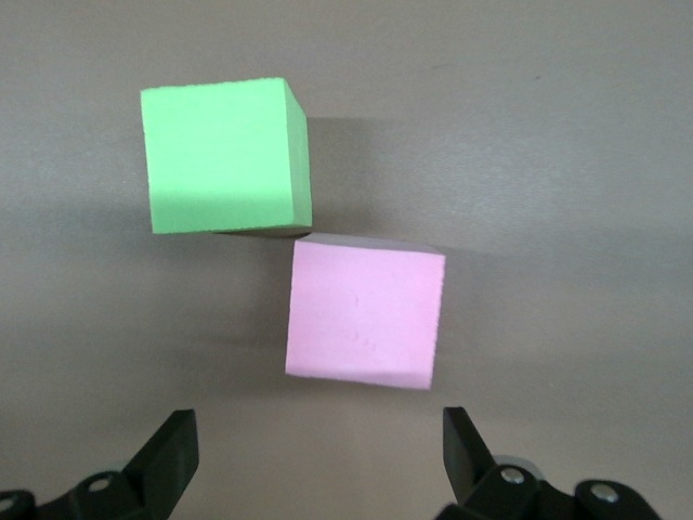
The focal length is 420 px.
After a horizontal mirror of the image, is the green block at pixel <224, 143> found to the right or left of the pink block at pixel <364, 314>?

right

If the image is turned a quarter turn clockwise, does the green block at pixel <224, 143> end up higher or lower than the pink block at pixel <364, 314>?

higher

